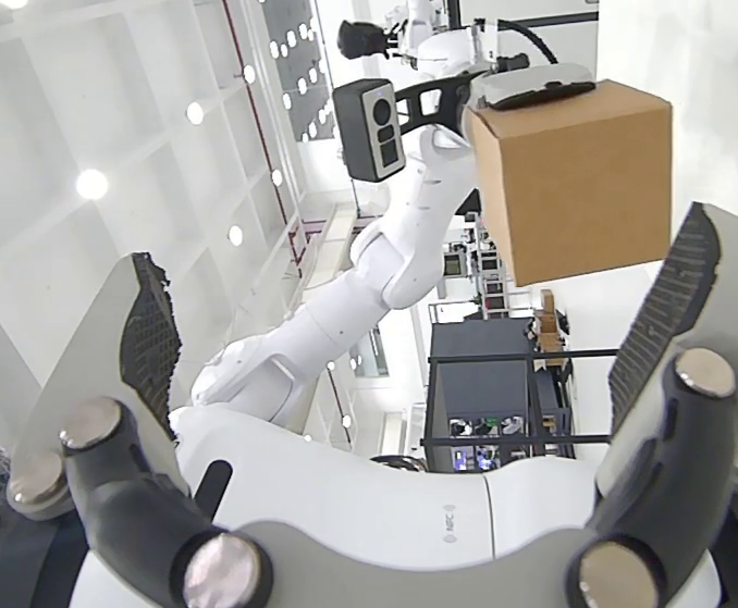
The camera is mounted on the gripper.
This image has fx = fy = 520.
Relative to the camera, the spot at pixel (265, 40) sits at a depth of 6.70 meters.
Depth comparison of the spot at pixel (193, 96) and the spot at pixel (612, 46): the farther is the spot at pixel (193, 96).
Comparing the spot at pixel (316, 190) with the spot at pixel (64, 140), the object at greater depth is the spot at pixel (316, 190).
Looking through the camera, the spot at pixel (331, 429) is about 6.89 meters away.
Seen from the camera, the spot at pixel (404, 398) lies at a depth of 6.93 meters.
